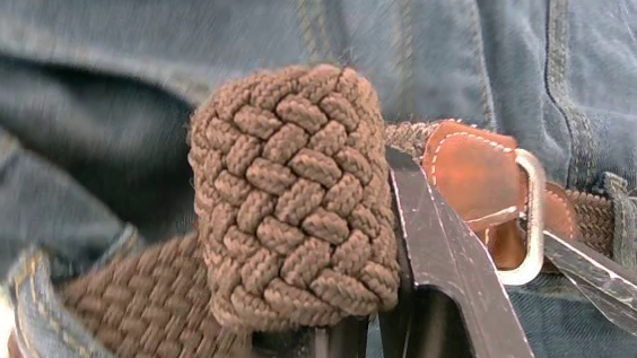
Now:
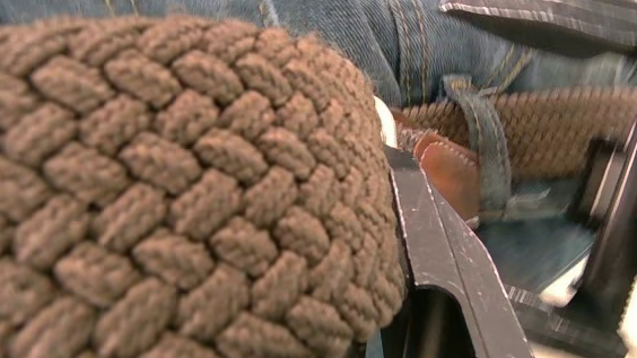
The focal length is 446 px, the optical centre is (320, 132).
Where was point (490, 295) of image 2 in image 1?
on the gripper
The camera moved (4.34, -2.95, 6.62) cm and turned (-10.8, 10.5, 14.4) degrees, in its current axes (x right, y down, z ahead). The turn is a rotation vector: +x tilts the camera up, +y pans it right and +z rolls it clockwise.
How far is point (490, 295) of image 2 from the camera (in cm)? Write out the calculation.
In image 1: it moves with the camera, so can't triangulate
Estimated depth ~ 6.1 cm
